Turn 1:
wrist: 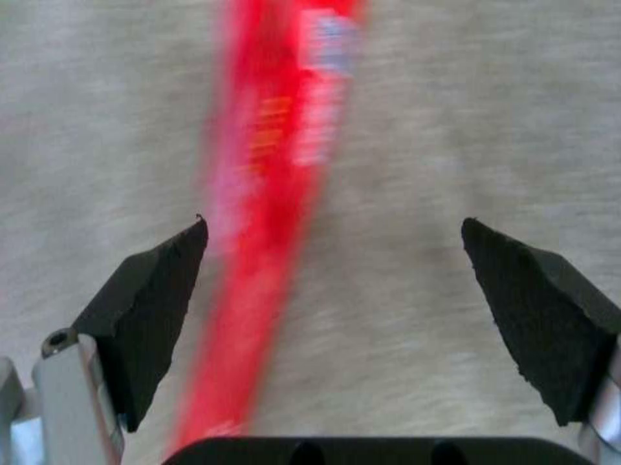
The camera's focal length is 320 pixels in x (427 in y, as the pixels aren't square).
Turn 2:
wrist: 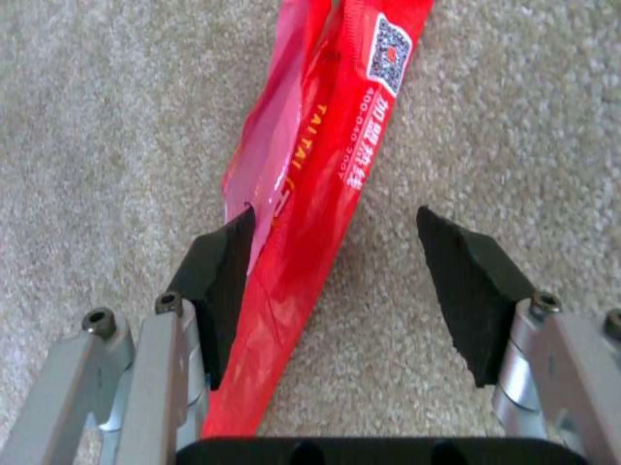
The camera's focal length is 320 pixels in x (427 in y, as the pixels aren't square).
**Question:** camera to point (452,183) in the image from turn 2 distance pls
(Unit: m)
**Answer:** 0.137 m

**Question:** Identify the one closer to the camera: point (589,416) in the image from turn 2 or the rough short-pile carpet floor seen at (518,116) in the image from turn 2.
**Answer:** Point (589,416) in the image from turn 2

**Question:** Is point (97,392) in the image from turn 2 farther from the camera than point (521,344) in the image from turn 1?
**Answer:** No

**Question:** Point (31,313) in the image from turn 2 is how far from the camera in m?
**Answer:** 0.231 m

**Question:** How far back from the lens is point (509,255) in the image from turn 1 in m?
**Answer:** 0.100 m

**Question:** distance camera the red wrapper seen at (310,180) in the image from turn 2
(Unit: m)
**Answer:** 0.133 m

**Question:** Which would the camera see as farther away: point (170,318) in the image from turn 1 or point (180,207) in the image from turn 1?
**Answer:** Point (180,207) in the image from turn 1

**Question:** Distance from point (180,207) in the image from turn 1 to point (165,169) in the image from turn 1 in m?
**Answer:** 0.023 m

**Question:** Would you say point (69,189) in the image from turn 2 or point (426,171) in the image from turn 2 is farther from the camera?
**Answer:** Point (69,189) in the image from turn 2

